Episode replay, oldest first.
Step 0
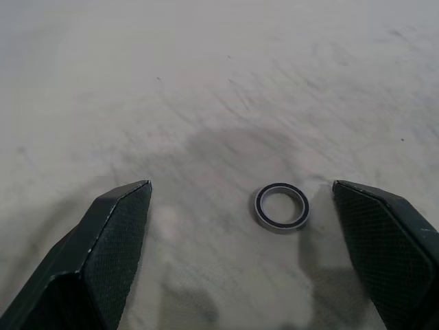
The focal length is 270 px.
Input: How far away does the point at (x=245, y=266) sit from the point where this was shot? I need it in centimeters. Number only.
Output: 9.2
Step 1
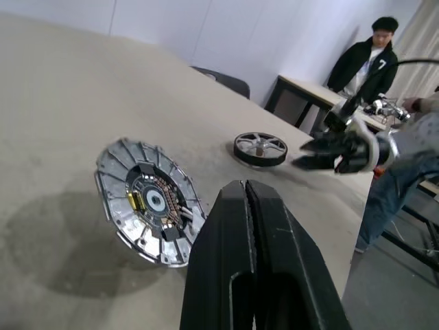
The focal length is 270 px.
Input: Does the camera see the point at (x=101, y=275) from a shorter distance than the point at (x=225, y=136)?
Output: Yes
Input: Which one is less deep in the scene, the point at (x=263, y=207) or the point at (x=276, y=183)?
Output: point at (x=263, y=207)
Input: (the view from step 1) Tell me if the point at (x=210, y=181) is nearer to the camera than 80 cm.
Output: Yes
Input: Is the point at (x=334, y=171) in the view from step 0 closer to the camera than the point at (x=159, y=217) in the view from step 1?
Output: Yes
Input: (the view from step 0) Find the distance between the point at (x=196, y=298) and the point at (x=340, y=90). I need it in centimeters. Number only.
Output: 12.5
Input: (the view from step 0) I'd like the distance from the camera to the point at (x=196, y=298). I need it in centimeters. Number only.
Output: 8.6
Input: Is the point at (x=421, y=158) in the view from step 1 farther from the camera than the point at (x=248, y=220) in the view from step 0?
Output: Yes
